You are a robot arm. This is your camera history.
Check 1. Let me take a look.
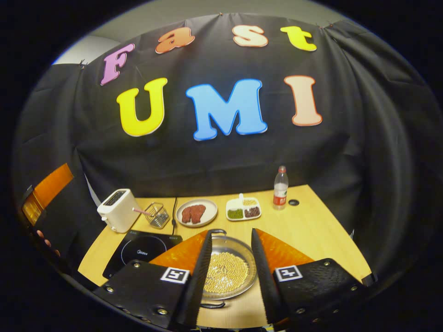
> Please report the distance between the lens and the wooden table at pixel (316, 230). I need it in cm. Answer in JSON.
{"value_cm": 42.6}
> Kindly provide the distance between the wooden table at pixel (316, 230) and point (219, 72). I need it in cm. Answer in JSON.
{"value_cm": 87.5}
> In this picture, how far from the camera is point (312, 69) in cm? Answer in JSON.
{"value_cm": 50.2}
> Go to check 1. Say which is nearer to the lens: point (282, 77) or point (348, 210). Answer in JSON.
{"value": "point (282, 77)"}
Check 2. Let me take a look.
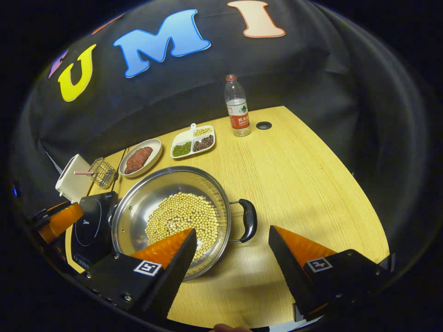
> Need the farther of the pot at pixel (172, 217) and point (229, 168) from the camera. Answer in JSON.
{"value": "point (229, 168)"}
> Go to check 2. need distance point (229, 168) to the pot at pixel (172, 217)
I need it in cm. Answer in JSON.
{"value_cm": 18.9}
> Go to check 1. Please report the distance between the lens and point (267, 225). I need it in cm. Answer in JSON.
{"value_cm": 52.8}
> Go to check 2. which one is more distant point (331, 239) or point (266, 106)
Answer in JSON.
{"value": "point (266, 106)"}
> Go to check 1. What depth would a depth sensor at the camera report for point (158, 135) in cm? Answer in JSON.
{"value_cm": 67.6}
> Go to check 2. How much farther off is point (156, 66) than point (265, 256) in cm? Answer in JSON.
{"value_cm": 18.5}
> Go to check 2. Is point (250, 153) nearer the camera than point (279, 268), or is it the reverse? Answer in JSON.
{"value": "point (279, 268)"}
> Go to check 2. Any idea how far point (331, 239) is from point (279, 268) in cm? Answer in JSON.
{"value_cm": 11.0}
